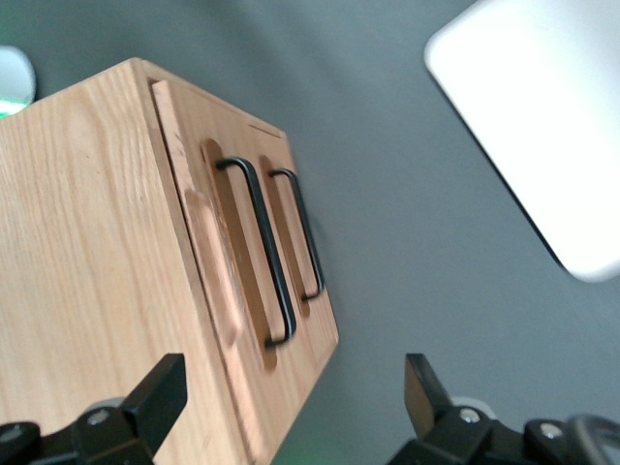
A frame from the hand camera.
[INFO] viewer distance to the spot at pixel (421, 307): 56.3 centimetres.
[INFO] distance camera to the spot at pixel (21, 293): 32.9 centimetres.
[INFO] the spot at pixel (63, 232) depth value: 30.9 centimetres.
[INFO] distance camera to the spot at pixel (376, 295): 57.9 centimetres.
[INFO] distant one of the spot at pixel (285, 40), the spot at pixel (100, 286): The spot at pixel (285, 40).
[INFO] depth reading for the spot at pixel (561, 22): 47.4 centimetres.
